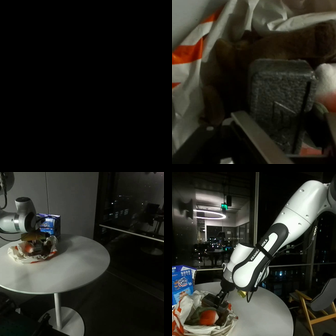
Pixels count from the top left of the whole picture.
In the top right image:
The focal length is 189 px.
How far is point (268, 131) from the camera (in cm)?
15.5
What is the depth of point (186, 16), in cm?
21.2
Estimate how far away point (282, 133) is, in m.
0.156
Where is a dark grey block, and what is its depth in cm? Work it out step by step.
Location: (277, 80)
Opposite edges: (249, 106), (312, 107)
Apparent span = sqrt((312 - 249)**2 + (107 - 106)**2) = 63 px
Real span ~ 4.8 cm
Distance = focal length * real span / apparent span = 189 * 4.8 / 63 = 14.4 cm
